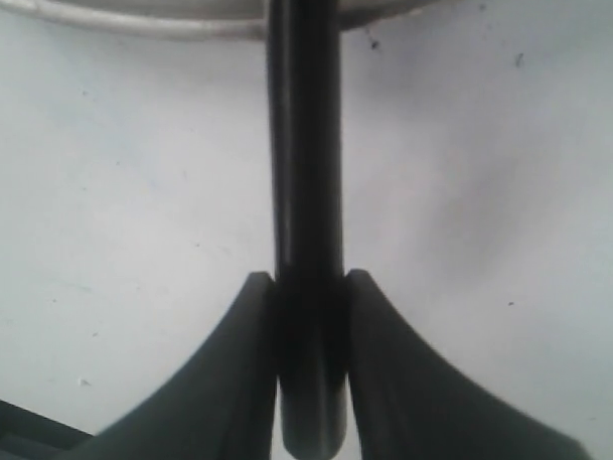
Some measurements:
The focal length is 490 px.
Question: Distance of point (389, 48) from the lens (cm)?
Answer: Around 10.4 centimeters.

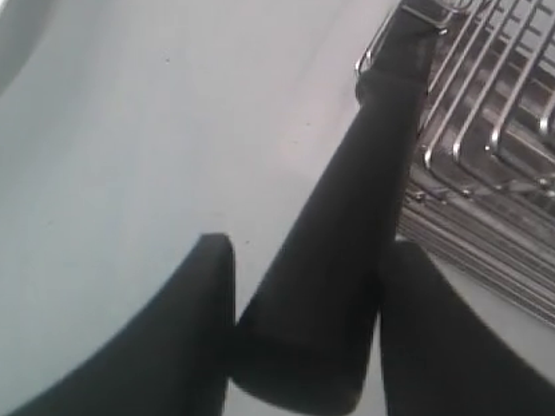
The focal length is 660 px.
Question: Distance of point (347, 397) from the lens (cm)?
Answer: Around 9.8 centimeters.

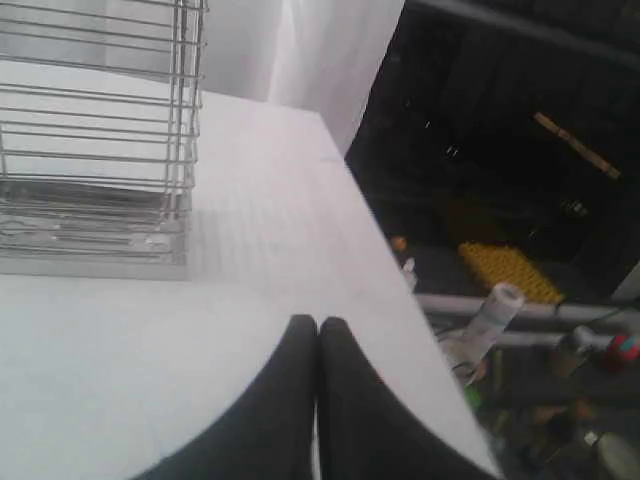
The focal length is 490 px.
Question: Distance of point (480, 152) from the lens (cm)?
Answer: Around 232.0 centimeters.

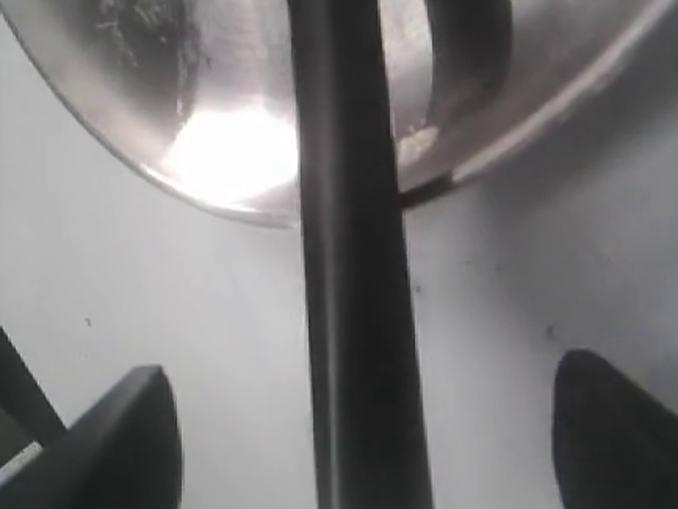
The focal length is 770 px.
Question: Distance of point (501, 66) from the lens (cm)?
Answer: Around 12.5 centimeters.

